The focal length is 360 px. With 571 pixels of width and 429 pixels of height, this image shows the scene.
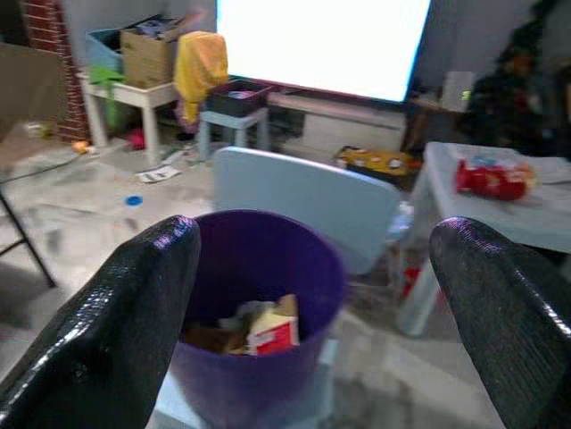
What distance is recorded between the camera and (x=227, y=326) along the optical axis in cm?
59.5

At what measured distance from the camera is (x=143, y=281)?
0.216 ft

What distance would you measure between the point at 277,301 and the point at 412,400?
51.6cm

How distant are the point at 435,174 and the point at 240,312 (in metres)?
0.668

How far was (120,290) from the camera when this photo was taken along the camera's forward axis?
6.2cm

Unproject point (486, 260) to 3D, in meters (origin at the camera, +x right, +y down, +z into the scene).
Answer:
(0.042, 0.011, 0.076)

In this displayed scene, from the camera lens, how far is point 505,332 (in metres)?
0.069

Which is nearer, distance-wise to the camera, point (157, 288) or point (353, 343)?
point (157, 288)

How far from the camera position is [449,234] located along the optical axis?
3.75 inches

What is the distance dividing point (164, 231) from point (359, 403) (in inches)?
35.99

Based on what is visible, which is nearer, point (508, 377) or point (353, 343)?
point (508, 377)

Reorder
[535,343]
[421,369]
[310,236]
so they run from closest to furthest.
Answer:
1. [535,343]
2. [310,236]
3. [421,369]

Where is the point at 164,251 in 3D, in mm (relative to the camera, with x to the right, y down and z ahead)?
(-26, 9, 77)

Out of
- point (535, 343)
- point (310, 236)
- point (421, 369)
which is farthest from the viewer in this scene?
point (421, 369)

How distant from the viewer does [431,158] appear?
107.7 centimetres

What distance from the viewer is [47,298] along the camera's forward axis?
39.69 inches

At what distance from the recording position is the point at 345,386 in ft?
2.900

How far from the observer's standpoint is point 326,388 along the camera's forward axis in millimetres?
616

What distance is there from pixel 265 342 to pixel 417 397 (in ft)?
1.828

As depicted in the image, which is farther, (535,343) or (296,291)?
(296,291)

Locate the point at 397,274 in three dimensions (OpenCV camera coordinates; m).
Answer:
(0.336, 0.198, 1.098)

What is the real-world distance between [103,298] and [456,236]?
8.0cm

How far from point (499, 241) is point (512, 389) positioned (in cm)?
3.0
